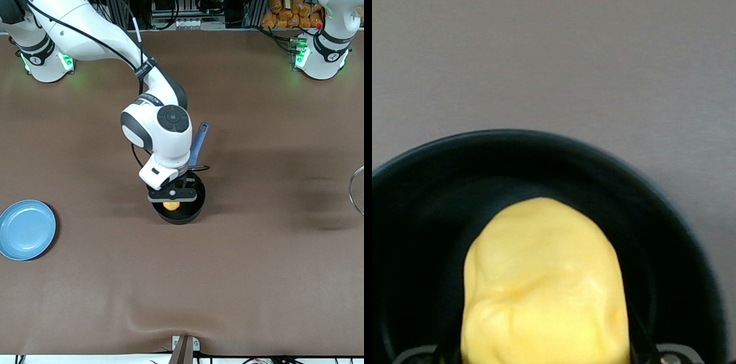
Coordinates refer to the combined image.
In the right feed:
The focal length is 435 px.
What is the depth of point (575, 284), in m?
0.126
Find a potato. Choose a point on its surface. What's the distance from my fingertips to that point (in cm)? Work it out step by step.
Where the fingertips would meet: at (550, 320), depth: about 16.4 cm
Potato: at (542, 309), depth: about 12.1 cm
Ahead = object depth - fingertip depth = 12.1 - 16.4 = -4.3 cm
Right of the fingertips: about 0.1 cm
Down from the fingertips: about -1.9 cm
Straight-line distance = sqrt(ahead^2 + right^2 + down^2) = sqrt((-4.3)^2 + 0.1^2 + (-1.9)^2) = 4.7 cm
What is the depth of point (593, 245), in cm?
13.7
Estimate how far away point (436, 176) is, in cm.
21.8
